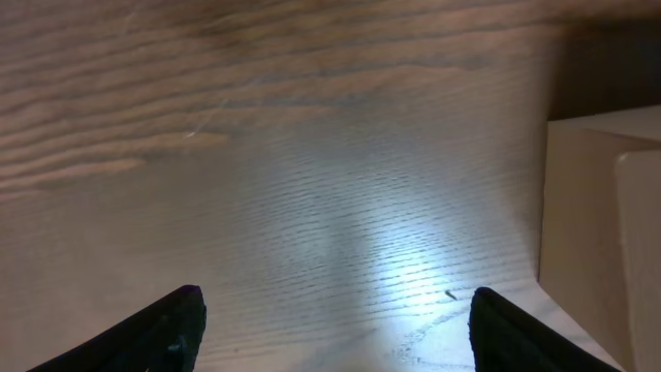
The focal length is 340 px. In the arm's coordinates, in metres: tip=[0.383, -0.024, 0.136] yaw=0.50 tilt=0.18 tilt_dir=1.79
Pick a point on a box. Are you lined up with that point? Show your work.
Box: at (600, 256)
Spot straight below the gripper: (321, 176)
Gap right in the picture ≈ 0.152 m
Gap up in the picture ≈ -0.027 m
Picture right, in the arm's axes = (cos(yaw), sin(yaw)) = (cos(0.50), sin(0.50)) = (0.878, 0.479)
Picture up, in the arm's axes = (-sin(yaw), cos(yaw)) = (-0.479, 0.878)
Move = gap right · picture right + gap up · picture up = 0.152 · (0.878, 0.479) + (-0.027) · (-0.479, 0.878) = (0.146, 0.049) m
New position = tip + move = (0.383, -0.024) + (0.146, 0.049) = (0.529, 0.025) m
Length of the move = √(0.146² + 0.049²) = 0.154 m
Lined up (within 0.02 m)? 0.154 ≥ 0.02, so no
